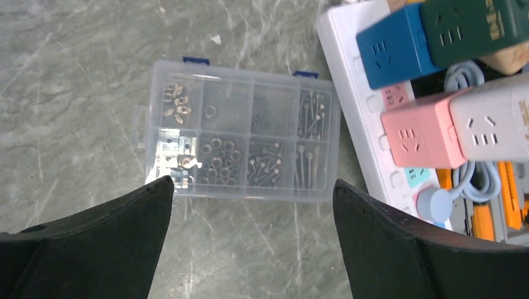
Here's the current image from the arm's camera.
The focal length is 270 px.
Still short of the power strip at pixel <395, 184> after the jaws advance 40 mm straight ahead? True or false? true
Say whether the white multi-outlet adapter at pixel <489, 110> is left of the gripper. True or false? false
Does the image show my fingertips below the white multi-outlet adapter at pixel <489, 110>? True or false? true
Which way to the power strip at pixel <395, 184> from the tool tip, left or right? right
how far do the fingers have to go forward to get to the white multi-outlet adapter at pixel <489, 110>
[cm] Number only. 7.1
